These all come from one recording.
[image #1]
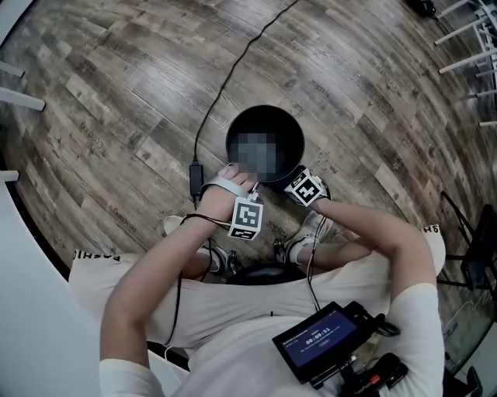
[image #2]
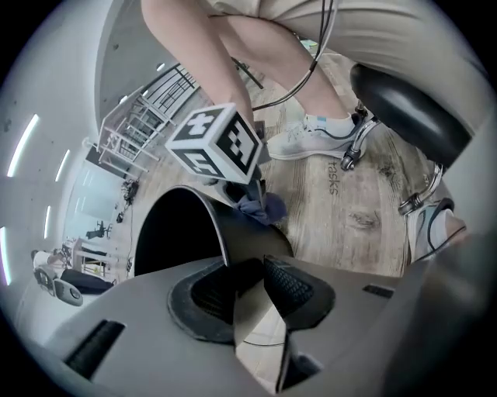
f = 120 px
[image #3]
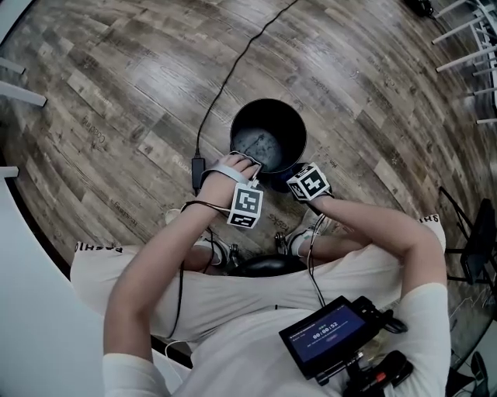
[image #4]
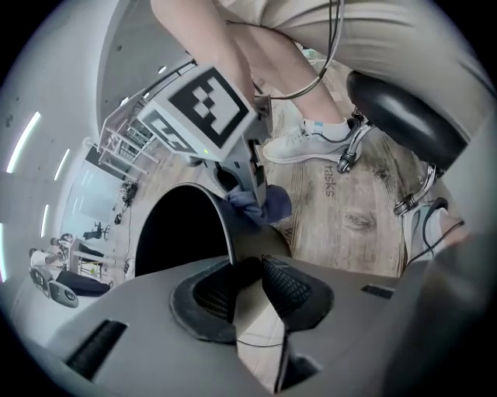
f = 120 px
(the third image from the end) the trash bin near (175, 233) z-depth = 18.2 cm.
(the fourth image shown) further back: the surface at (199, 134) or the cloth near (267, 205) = The cloth near (267, 205).
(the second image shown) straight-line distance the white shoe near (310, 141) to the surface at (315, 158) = 7.0 cm.
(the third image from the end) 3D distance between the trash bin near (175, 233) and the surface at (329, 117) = 40.8 cm.
